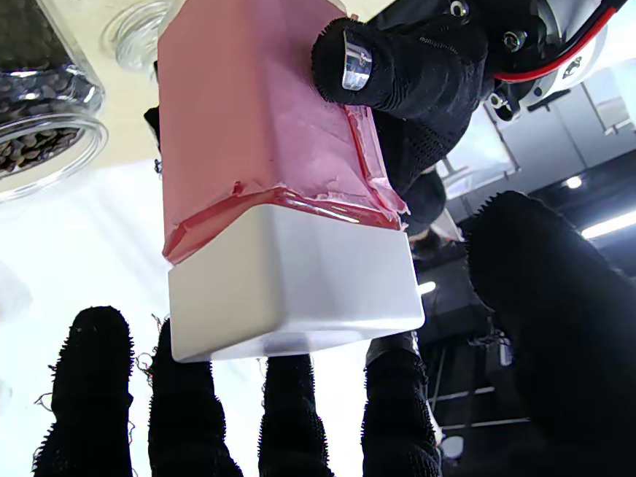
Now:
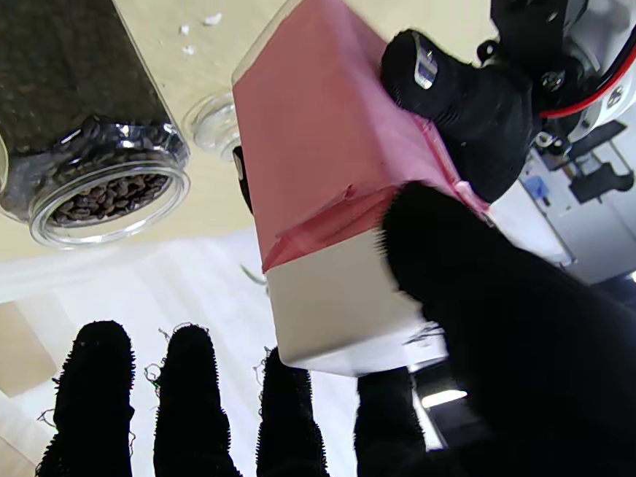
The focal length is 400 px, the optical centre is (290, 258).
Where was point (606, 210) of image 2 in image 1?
[552, 118]
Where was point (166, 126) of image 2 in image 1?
[69, 68]
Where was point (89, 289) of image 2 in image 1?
[21, 226]
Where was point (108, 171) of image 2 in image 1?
[5, 129]
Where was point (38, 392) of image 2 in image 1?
out of view
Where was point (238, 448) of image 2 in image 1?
hidden
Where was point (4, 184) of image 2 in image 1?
out of view
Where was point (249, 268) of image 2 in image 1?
hidden
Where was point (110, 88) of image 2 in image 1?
out of view
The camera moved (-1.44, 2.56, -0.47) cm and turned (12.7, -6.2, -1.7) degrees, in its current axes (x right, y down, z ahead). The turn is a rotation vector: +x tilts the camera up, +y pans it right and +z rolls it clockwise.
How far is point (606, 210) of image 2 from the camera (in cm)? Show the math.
In image 1: (552, 118)
Lens distortion: small
With the camera's turn undone = (552, 118) rotated by (-12.7, 6.2, 1.7) degrees = (606, 213)
Disparity in y = 213 - 210 = 3 px, too small to triangulate
Depth by eye ~ 360.3 cm
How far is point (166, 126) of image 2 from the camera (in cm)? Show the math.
In image 1: (69, 68)
Lens distortion: small
With the camera's turn undone = (69, 68) rotated by (-12.7, 6.2, 1.7) degrees = (140, 169)
Disparity in y = 169 - 126 = 43 px
Pixels from centre = 169 - 258 = -89 px
Depth = (focal length * move down - pixels from centre * move ahead) / disparity = (400 * 2.56 - (-89) * (-0.47)) / 43 = (1024 - 41.83) / 43 = 982.17 / 43 = 22.8 cm
